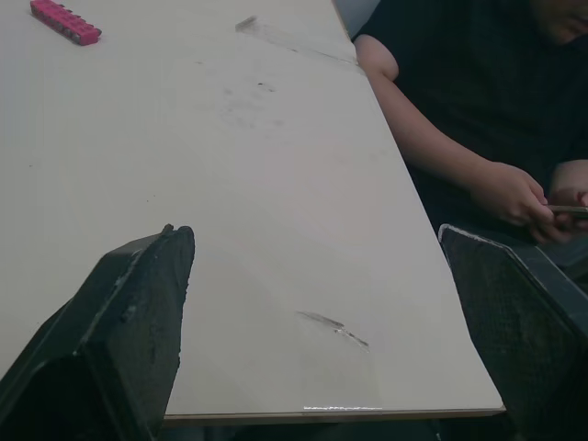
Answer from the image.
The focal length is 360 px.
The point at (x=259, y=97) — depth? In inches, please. Somewhere near 13.4 in.
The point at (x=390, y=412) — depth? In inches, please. Somewhere near 6.7 in.
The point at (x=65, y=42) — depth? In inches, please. Somewhere near 11.2 in.
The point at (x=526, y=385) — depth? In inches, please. Somewhere near 2.5 in.
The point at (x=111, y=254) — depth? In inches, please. Somewhere near 2.8 in.
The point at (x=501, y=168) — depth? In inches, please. Somewhere near 23.1 in.
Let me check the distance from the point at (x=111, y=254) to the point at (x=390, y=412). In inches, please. Straight line: 6.1 in.
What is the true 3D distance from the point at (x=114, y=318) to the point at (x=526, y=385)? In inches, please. They're about 2.9 in apart.
